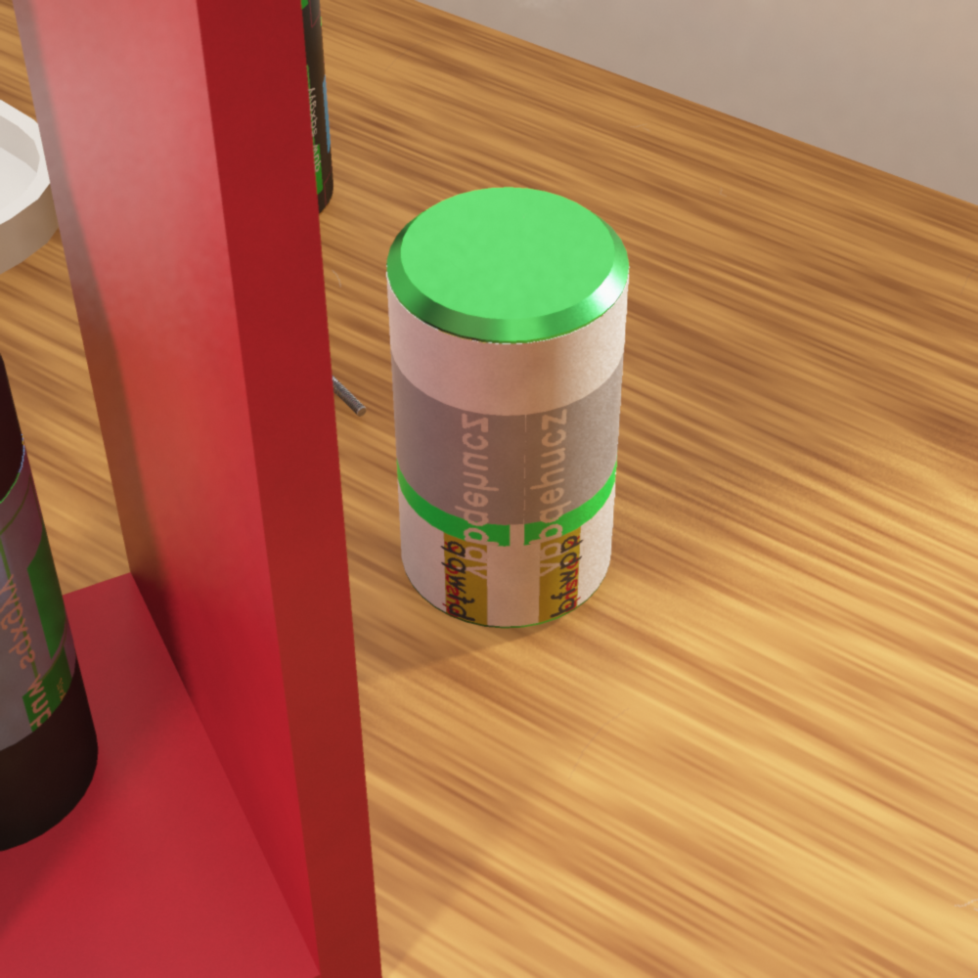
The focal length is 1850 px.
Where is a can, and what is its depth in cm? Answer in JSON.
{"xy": [507, 402], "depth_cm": 49.6}
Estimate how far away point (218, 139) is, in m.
0.289
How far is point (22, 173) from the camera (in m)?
0.731
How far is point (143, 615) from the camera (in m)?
0.549
